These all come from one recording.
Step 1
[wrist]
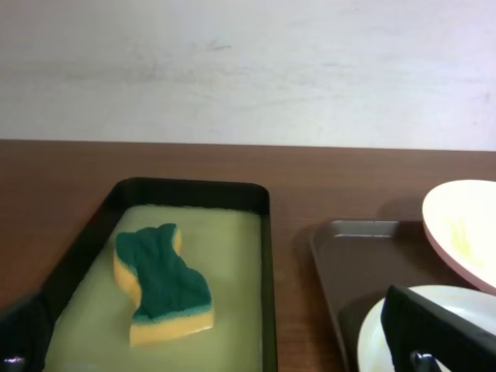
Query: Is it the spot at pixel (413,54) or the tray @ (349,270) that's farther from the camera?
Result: the spot at pixel (413,54)
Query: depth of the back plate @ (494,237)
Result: 15 inches
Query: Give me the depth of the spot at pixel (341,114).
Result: 24 inches
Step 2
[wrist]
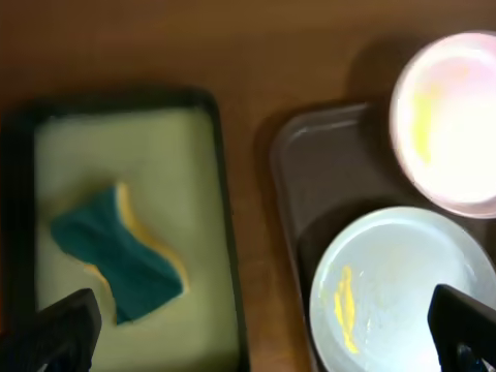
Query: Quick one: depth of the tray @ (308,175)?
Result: 13 inches
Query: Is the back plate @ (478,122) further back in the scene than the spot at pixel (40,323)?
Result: yes
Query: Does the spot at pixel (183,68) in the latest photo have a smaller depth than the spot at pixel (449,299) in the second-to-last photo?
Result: no
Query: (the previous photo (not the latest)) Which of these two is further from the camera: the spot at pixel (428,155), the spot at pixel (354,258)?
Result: the spot at pixel (428,155)
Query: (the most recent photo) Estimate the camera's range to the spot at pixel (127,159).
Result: 13 inches
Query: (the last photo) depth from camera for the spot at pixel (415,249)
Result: 13 inches
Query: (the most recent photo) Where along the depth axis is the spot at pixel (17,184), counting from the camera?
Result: 12 inches
